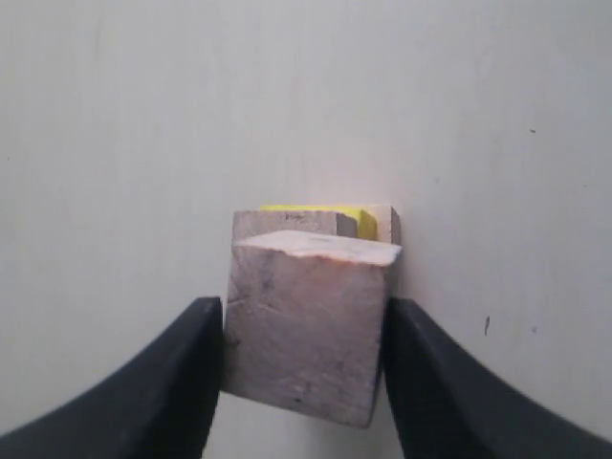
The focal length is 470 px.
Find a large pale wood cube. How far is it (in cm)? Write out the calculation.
Position in the image: (309, 292)
Edges: (226, 310), (380, 336)
Size in pixels = √((380 - 226)² + (336 - 310)²) = 156 px
True size ≈ 3.7 cm
Distance = focal length · true size / size in pixels = 470 · 3.7 / 156 = 11.1 cm
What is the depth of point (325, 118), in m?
0.41
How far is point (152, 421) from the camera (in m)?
0.07
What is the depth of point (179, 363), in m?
0.09
